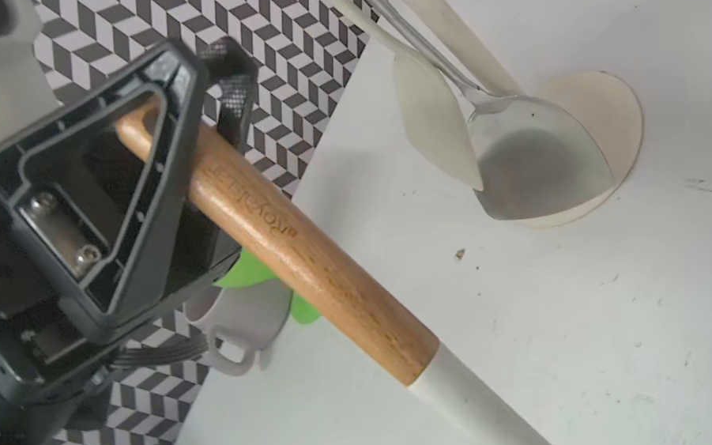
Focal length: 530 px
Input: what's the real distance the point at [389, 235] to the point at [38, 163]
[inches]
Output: around 15.2 inches
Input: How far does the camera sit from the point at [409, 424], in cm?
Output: around 43.1 centimeters
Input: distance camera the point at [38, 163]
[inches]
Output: around 6.7 inches
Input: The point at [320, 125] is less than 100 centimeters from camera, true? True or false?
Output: true
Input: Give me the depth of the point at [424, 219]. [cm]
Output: around 50.6 centimeters
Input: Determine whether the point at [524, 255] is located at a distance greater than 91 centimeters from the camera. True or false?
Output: false
